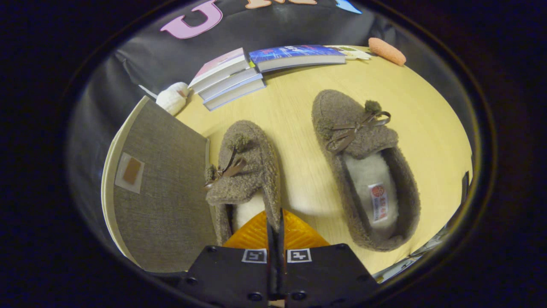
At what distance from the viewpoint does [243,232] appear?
97 mm

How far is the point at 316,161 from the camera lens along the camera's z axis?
204mm

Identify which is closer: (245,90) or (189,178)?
(189,178)

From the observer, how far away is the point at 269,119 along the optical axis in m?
0.26

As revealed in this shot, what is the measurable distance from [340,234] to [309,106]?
0.26m

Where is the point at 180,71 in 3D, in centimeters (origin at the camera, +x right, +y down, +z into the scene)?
(-54.0, -55.9, 47.0)

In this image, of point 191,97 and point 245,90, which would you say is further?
point 191,97

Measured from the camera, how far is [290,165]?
213 millimetres

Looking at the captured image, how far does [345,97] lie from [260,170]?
15.6cm

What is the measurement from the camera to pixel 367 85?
0.783ft

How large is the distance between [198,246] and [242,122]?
22.1 centimetres

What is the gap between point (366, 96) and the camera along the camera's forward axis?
0.744 ft

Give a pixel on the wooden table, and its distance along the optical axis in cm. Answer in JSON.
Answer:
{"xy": [291, 94], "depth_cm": 27.5}

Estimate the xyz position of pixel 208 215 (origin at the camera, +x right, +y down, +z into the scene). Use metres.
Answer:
(-0.114, 0.104, 0.193)

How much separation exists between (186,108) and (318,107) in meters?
0.46

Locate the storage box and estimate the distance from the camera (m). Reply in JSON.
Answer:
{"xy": [162, 188], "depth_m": 0.127}

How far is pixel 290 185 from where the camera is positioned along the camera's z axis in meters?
0.20

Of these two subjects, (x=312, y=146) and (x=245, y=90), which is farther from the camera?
(x=245, y=90)

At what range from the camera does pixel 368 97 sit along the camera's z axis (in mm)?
225
